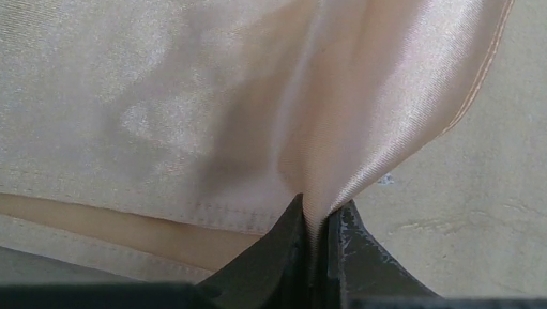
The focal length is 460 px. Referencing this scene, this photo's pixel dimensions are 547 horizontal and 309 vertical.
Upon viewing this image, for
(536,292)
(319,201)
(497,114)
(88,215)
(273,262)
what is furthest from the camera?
(536,292)

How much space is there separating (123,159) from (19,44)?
0.042 metres

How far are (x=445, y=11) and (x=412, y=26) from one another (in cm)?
1.1

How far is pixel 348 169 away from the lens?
0.129 meters

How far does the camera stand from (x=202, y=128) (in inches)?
6.19

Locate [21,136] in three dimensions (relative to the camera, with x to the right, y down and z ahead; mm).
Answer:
(-68, -5, 139)

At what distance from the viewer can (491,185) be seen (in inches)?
8.51

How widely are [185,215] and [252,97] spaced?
4.5cm

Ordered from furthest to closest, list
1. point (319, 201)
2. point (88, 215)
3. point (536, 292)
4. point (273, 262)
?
point (536, 292)
point (88, 215)
point (319, 201)
point (273, 262)

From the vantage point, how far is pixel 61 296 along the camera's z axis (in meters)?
0.039

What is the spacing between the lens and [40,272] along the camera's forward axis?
0.149 meters

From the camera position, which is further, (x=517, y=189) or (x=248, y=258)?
(x=517, y=189)

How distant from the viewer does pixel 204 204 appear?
0.534 ft

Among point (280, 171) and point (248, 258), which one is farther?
point (280, 171)

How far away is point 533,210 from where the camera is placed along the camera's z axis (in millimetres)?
233

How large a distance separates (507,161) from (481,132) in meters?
0.027

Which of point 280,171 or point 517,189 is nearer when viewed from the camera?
point 280,171

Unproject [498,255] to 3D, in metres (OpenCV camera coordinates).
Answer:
(0.117, 0.053, 0.228)

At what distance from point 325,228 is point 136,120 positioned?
0.232 ft

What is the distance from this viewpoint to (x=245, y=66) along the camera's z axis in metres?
0.157

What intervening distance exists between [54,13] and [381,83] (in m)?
0.094

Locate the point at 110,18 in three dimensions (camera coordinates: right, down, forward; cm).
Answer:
(-4.7, -4.0, 14.1)

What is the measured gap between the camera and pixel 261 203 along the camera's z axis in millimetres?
170
